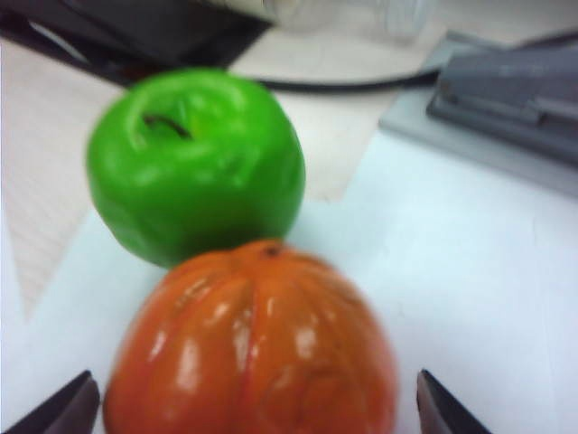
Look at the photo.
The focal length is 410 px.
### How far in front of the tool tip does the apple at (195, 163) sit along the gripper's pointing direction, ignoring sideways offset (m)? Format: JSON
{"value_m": 0.060}

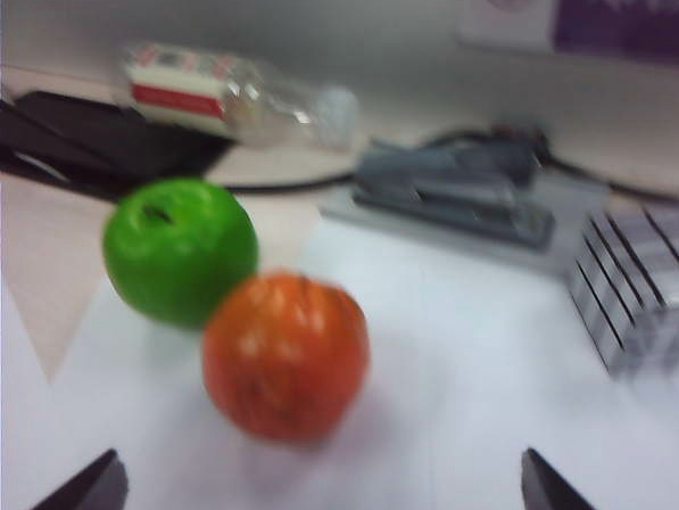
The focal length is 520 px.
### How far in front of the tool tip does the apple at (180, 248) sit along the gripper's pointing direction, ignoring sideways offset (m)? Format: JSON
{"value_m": 0.163}

